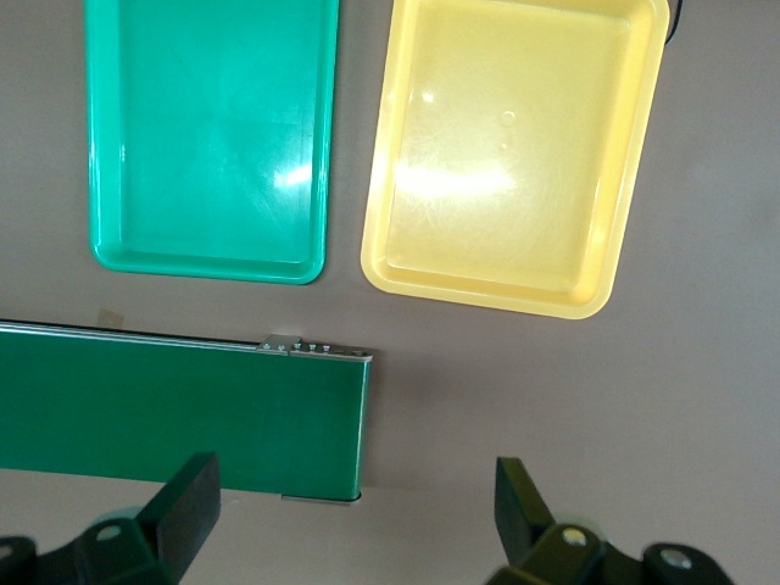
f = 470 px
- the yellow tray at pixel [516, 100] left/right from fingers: right by 0.142 m
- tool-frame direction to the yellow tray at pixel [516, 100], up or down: up
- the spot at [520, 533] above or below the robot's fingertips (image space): below
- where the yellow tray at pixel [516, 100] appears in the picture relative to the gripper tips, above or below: above
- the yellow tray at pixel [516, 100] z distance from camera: 0.489 m
